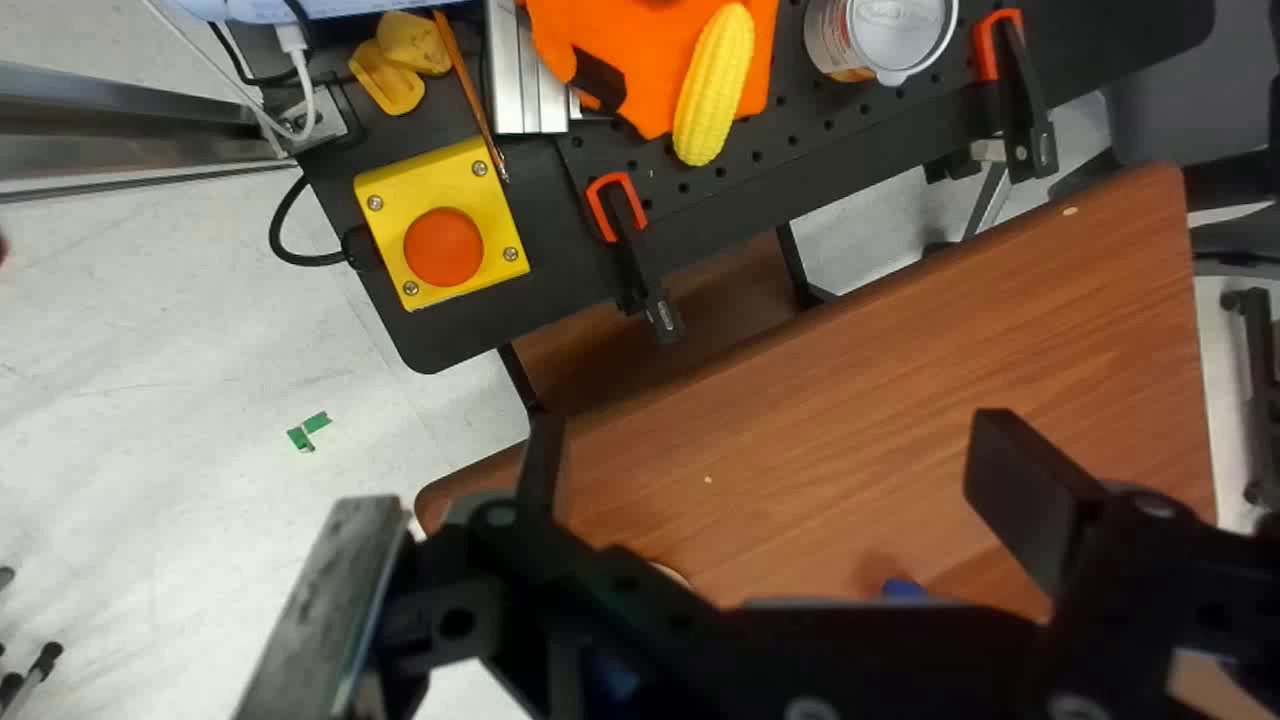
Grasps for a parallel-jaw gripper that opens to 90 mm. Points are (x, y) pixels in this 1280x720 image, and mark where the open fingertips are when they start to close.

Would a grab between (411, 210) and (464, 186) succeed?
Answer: No

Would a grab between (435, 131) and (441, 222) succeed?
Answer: No

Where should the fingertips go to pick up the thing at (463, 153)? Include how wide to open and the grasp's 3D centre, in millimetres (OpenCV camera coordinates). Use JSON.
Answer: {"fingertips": [[369, 245], [521, 195]], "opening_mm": 90, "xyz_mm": [-113, -82, 420]}

